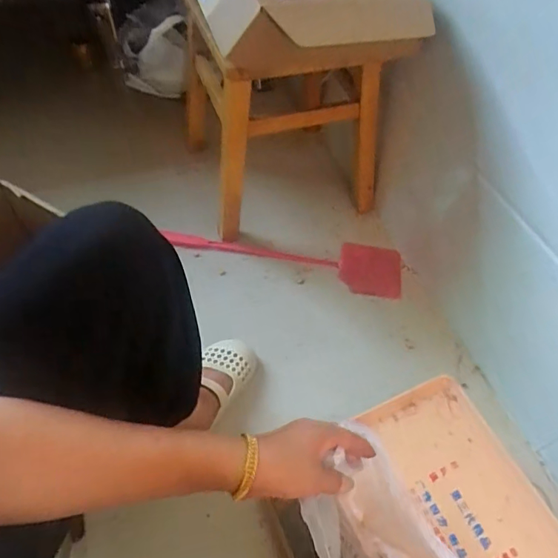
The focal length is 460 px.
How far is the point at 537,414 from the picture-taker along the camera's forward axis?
0.741 meters

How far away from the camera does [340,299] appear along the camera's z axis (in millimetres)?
891

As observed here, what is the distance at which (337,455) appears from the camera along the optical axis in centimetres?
43.9

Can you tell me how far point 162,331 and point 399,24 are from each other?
72.4 centimetres

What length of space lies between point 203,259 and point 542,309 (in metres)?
0.617

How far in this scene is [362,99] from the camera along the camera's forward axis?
0.836m

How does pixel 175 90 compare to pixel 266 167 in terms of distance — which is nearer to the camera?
pixel 266 167

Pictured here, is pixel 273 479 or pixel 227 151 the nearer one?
pixel 273 479

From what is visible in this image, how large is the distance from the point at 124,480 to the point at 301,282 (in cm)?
59.3

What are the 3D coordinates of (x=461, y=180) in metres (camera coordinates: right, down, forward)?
(0.409, -0.222, 1.021)

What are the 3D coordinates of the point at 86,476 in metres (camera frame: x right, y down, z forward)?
(-0.141, 0.144, 0.351)

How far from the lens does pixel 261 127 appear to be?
81.9 centimetres

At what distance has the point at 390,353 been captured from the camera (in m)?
0.835

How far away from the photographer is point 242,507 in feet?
2.213

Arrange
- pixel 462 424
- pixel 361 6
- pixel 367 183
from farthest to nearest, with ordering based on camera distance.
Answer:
pixel 367 183
pixel 361 6
pixel 462 424

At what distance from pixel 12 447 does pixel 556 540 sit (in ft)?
1.964

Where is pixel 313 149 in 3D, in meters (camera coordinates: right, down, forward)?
(0.078, -0.298, 1.047)

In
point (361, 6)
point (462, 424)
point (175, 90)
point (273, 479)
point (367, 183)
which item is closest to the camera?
point (273, 479)

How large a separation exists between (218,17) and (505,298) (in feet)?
2.212

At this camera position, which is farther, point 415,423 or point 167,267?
point 415,423

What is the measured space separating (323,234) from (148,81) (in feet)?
1.998

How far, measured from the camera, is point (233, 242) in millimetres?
968

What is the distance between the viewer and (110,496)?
363mm
